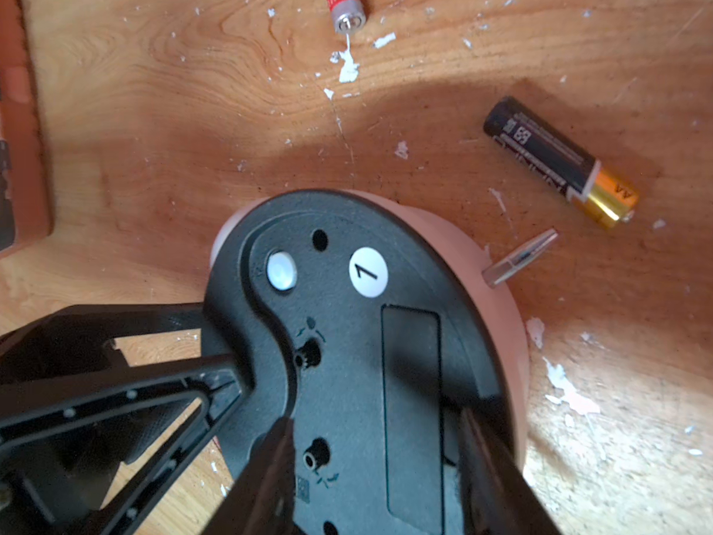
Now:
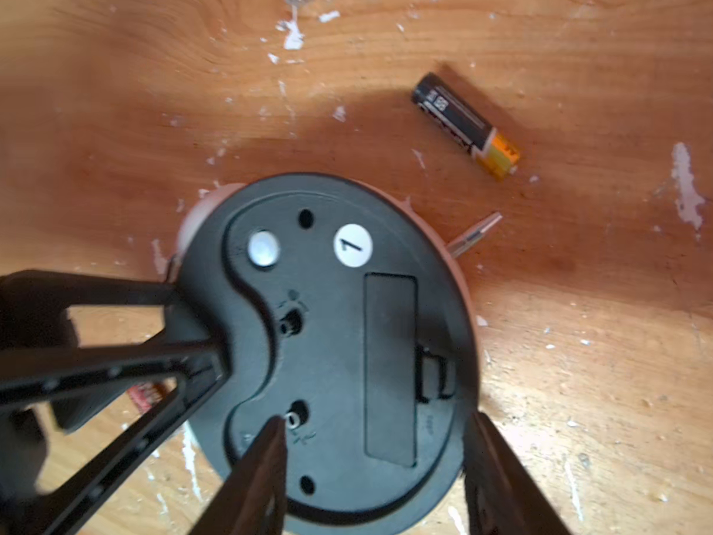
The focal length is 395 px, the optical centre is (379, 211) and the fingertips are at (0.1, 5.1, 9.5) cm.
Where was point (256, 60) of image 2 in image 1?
[312, 97]
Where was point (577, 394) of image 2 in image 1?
out of view
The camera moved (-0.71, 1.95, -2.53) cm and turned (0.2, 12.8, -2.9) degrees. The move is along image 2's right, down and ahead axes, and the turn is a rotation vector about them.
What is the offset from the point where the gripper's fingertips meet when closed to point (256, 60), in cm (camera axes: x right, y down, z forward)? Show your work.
Same point in image 1: (312, 97)
Lens distortion: small
Corrected for the turn = (312, 97) rotated by (-0.2, -12.8, 2.9) degrees = (223, 85)
Shift in x = 223 − 256 = -33 px
Pixels from centre = 223 − 379 = -156 px
Depth = (focal length × move right − pixels from centre × move ahead) / shift = (395 × (-0.71) − (-156) × (-2.53)) / (-33) = (-280.45 − 394.68) / (-33) = -675.13 / (-33) = 20.5 cm
Right of the camera ≈ -6.4 cm
Down from the camera ≈ -7.3 cm
Offset = (right, down, depth) − fingertips = (-6.4, -7.3, 20.5) − (0.1, 5.1, 9.5) = (-6.5, -12.4, 11.0) cm
Is that point where the fingertips would close? no
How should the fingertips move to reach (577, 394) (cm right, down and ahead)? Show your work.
Same point in image 1: out of view, so can't triangulate
Estimated depth ≈ 15.3 cm
Right of the camera ≈ 7.7 cm
Down from the camera ≈ 6.6 cm
Offset = (right, down, depth) − fingertips = (7.7, 6.6, 15.3) − (0.1, 5.1, 9.5) = (7.6, 1.5, 5.8) cm
Is that point where the fingertips would close? no
